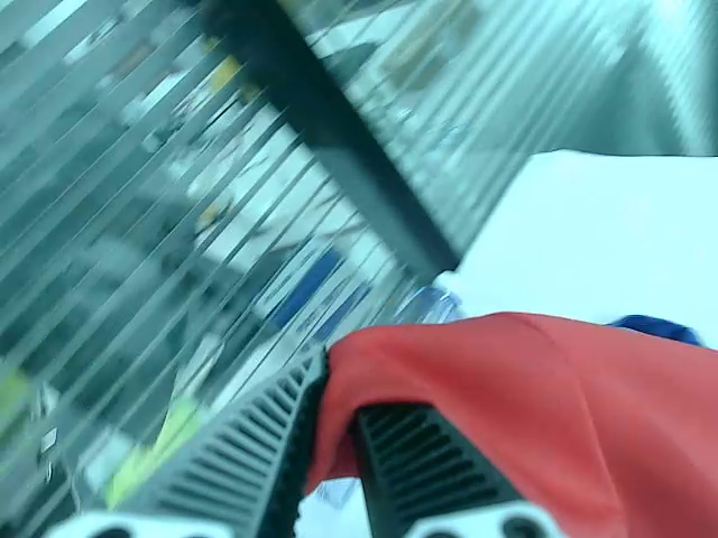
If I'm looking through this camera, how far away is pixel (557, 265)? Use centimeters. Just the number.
47.8
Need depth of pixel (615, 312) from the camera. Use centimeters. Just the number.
41.7
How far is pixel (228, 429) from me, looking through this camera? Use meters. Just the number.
0.095
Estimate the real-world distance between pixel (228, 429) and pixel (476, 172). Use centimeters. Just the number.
49.8
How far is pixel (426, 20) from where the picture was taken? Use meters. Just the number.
0.522
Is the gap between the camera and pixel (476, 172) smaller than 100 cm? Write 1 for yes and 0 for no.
1
